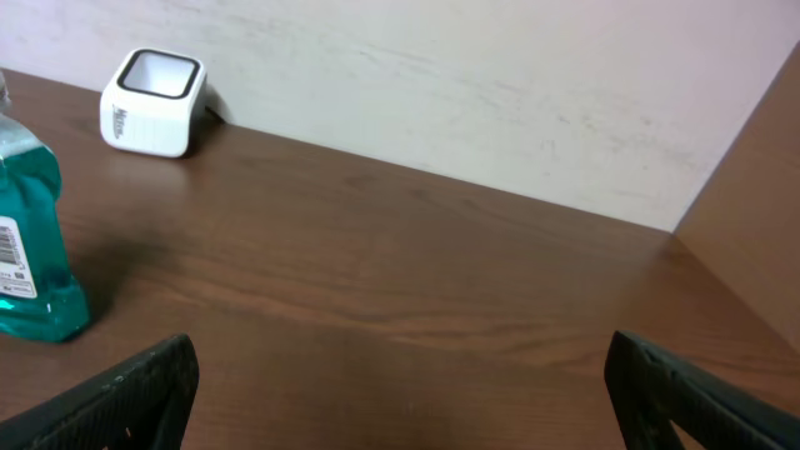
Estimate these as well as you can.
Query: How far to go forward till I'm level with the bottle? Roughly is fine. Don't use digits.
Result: eleven centimetres
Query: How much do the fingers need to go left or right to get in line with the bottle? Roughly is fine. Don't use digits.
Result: left by twenty centimetres
